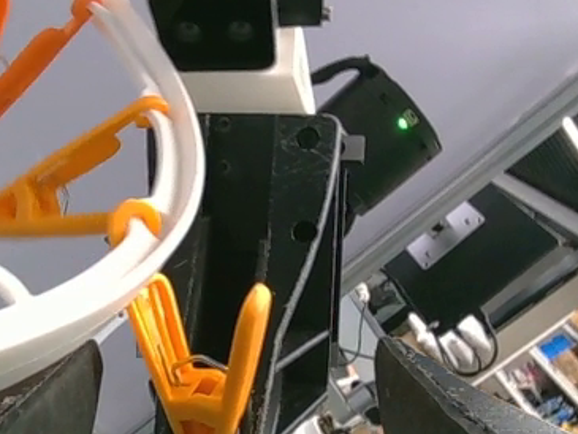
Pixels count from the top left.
From fingertips to the orange plastic clip at pixel (203, 398), what's the distance? Answer: Around 0.6 in.
